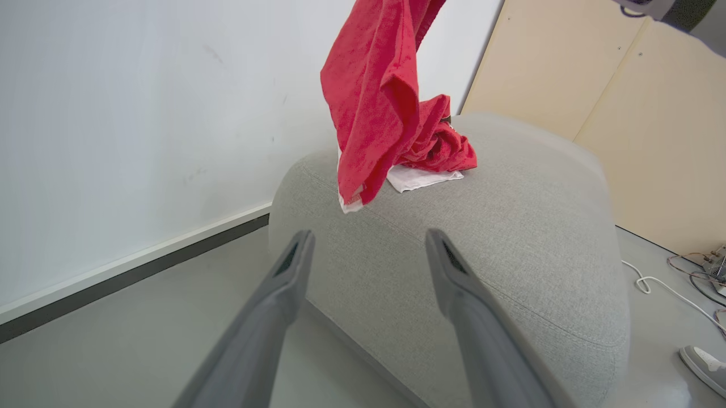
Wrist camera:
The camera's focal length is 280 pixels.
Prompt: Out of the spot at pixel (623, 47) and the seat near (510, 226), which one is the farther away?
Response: spot at pixel (623, 47)

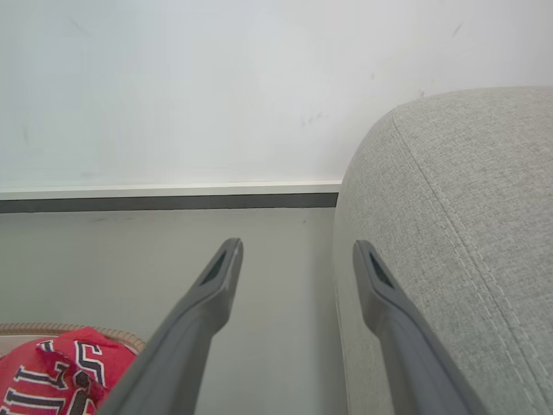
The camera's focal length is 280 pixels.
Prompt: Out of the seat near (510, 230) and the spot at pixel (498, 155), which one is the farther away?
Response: spot at pixel (498, 155)

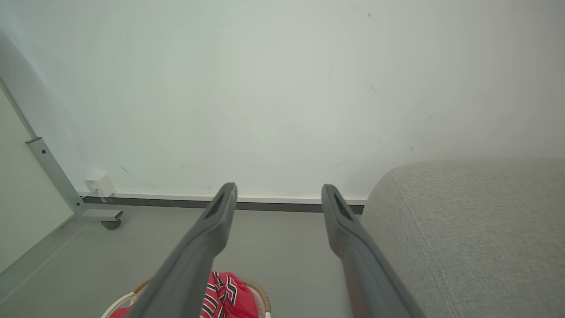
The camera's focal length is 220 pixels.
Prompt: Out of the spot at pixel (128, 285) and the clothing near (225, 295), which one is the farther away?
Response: spot at pixel (128, 285)

